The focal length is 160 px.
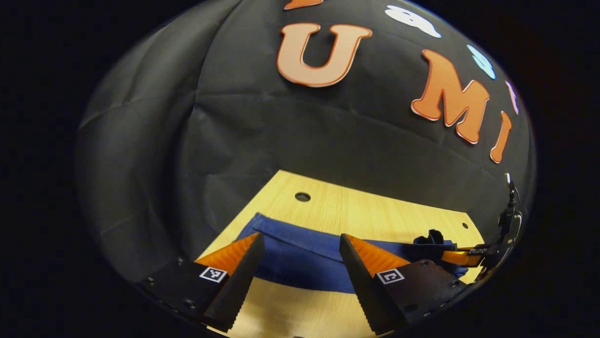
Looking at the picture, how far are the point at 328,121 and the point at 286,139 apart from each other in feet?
0.526

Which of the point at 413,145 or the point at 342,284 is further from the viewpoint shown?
the point at 413,145

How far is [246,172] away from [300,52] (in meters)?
0.505

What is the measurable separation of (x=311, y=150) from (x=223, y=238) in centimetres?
40.9

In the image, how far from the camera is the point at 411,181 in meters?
0.487

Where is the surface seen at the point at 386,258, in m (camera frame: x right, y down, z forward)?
(0.066, 0.077, 0.086)

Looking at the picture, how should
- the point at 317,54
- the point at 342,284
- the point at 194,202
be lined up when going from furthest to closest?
the point at 194,202 → the point at 317,54 → the point at 342,284

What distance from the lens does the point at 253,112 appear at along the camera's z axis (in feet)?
1.557

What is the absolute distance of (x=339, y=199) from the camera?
490mm

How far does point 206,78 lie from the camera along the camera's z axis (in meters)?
0.383

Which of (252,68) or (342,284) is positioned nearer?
(342,284)

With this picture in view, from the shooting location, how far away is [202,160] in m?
0.460

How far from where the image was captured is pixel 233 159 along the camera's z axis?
1.701 feet

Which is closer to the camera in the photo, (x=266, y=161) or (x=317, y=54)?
(x=317, y=54)

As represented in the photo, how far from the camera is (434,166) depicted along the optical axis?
1.372 ft

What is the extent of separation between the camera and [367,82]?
13.71 inches

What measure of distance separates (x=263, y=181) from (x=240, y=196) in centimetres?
11.4

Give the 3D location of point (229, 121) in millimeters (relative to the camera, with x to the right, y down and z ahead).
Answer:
(-245, -188, 477)

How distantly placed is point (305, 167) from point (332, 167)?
10.3 cm

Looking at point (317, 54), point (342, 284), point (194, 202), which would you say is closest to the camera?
point (342, 284)

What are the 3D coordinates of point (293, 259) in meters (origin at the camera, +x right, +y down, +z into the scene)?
(-0.014, 0.189, 0.242)

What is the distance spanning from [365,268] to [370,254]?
2.1cm

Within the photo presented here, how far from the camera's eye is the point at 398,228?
37.0 cm
